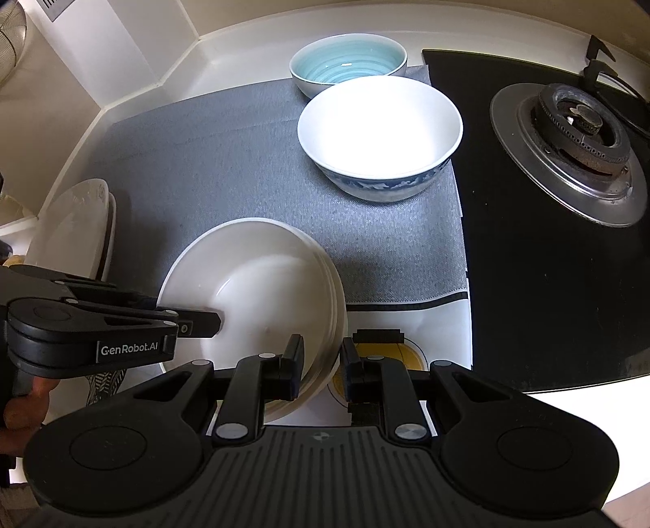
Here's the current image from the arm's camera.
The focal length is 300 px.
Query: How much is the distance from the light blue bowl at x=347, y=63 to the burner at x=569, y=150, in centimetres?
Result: About 25.3cm apart.
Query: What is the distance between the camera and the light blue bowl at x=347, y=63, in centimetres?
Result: 29.0cm.
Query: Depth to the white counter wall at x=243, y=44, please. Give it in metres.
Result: The white counter wall at x=243, y=44 sits about 0.400m away.
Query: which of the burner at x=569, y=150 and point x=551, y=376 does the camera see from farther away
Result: The burner at x=569, y=150, I'd say.
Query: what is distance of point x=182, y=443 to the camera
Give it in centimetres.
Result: It's 4.9cm away.
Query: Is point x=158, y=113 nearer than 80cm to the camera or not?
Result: yes
